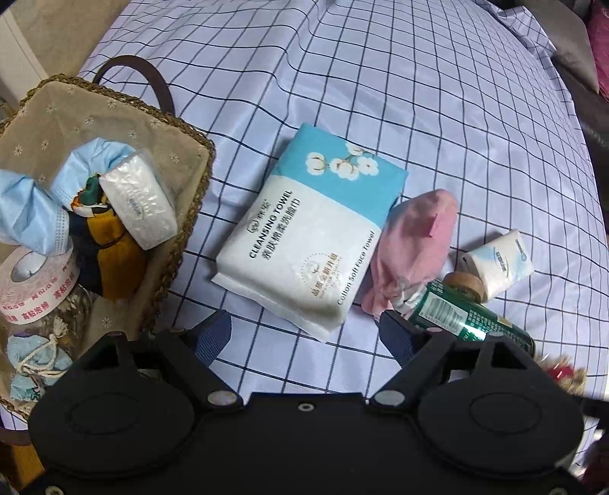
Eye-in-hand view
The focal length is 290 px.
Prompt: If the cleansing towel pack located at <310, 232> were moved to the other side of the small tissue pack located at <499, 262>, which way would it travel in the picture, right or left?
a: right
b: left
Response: a: right

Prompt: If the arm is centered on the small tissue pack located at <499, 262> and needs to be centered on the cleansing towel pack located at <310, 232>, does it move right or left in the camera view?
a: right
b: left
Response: b: left

